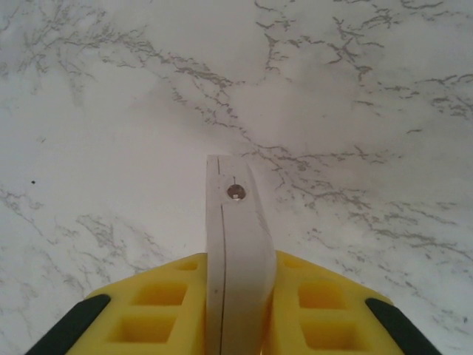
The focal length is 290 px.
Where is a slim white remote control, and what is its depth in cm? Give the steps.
Location: (235, 237)
Endpoints: (208, 255), (275, 255)
Size in the image = 275 - 208 = 67 px
Actual size ~ 1.5 cm
Depth = focal length * actual size / size in the image = 290 * 1.5 / 67 = 6.5 cm
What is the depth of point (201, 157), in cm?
15.2
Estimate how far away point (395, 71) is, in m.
0.108
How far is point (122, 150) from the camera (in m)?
0.178
